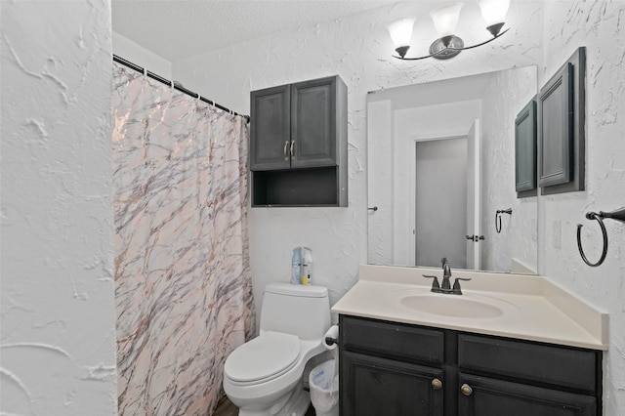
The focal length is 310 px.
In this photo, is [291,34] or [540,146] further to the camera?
[291,34]

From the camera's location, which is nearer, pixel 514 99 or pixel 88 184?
pixel 88 184

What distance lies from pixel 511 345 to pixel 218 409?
5.58 feet

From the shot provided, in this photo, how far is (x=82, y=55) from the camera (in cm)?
39

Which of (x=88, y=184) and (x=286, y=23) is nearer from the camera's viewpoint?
(x=88, y=184)

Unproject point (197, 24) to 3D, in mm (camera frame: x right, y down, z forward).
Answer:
(-760, -1213, 2066)

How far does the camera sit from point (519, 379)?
3.75ft

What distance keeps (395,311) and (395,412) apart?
41 cm

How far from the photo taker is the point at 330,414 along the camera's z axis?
5.42ft

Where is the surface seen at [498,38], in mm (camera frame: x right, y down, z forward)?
(996, -907, 1670)

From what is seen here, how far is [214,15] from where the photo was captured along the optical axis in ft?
6.48

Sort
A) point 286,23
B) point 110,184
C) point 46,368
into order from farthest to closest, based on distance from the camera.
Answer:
point 286,23 > point 110,184 > point 46,368

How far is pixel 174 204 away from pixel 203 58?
1.41 m

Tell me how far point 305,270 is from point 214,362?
777 mm

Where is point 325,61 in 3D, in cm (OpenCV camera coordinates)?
(9, -96, 204)

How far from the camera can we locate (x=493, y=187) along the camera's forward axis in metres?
1.67

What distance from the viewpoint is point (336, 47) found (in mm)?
2006

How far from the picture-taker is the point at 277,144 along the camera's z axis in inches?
75.9

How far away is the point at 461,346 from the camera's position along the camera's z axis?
1.22 m

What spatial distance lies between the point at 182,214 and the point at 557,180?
1766 millimetres

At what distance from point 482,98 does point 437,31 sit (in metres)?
0.45

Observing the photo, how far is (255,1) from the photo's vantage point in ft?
6.09

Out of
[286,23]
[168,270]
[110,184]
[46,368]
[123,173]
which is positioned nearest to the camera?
[46,368]
